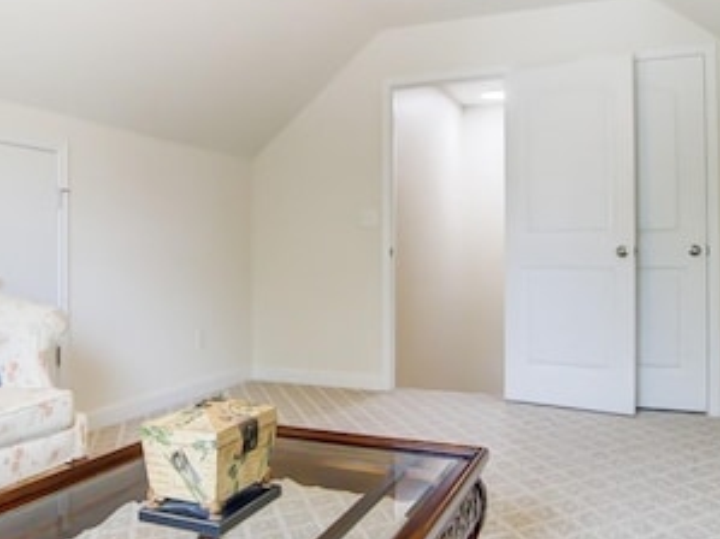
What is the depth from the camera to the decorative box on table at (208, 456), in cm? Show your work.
Edge pixels: (140, 444), (274, 444)
Actual size parallel to the image plane ≈ 28.2 cm
Size in the image = 274 - 140 = 134 px
Focal length ≈ 690 px
Distance = focal length × actual size / size in the image = 690 × 28.2 / 134 = 145.2 cm
